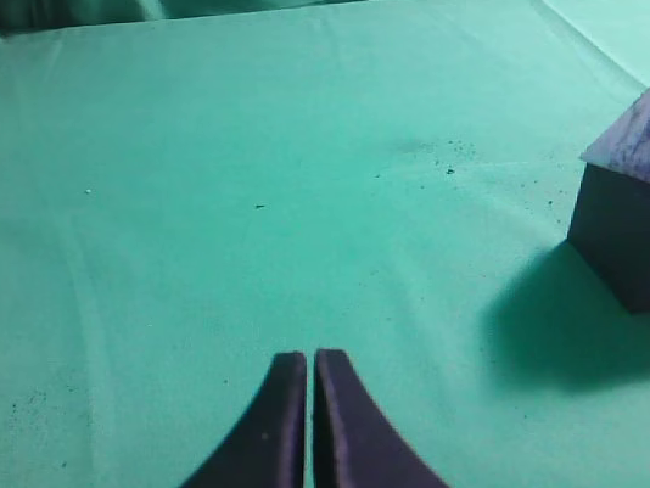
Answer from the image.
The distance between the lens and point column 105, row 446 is 26.8 centimetres.
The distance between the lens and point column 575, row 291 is 32.1 centimetres.
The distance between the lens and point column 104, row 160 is 44.7 centimetres.
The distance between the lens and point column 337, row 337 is 30.6 centimetres.
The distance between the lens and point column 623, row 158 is 29.3 centimetres.
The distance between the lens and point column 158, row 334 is 31.6 centimetres.
